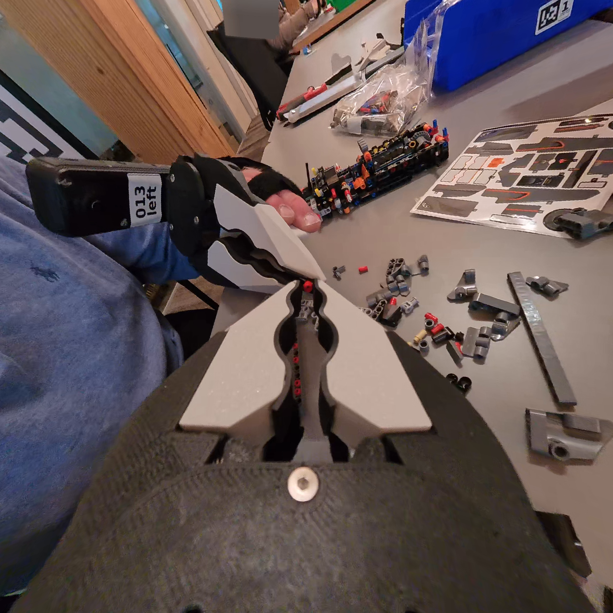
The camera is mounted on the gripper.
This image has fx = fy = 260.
Between the spot at <488, 540> and the spot at <449, 50>, the lens is nearest to the spot at <488, 540>.
Between the spot at <383, 254> and the spot at <257, 361>, the distance is 24.5 centimeters.
In this image, the spot at <18, 30> is behind the spot at <389, 488> by roughly 45.2 centimeters.
From the camera's viewpoint, the closer of the spot at <383, 254> and the spot at <334, 123> is the spot at <383, 254>.
A straight line from the spot at <488, 540> to the spot at <18, 30> would be 94.2 centimeters long.
